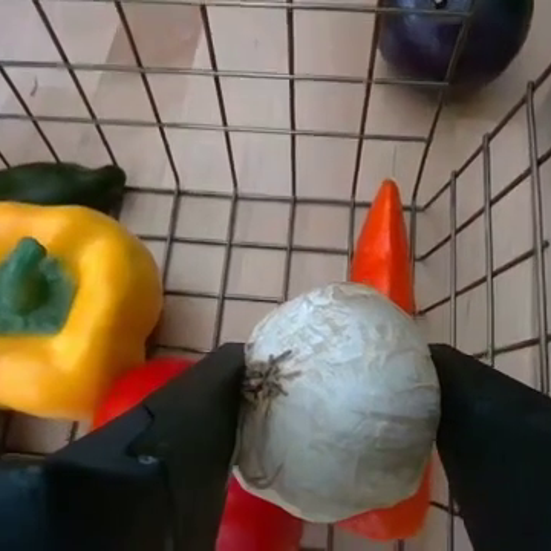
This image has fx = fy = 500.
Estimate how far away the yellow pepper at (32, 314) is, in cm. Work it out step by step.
True span ≈ 6.6 cm
Edge pixels: (24, 410), (41, 208)
Apparent span = sqrt((41 - 24)^2 + (410 - 208)^2) = 203 px
Depth = focal length * true span / apparent span = 500 * 6.6 / 203 = 16.3 cm
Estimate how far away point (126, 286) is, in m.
0.16
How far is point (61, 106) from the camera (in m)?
0.27
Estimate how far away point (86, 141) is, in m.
0.26
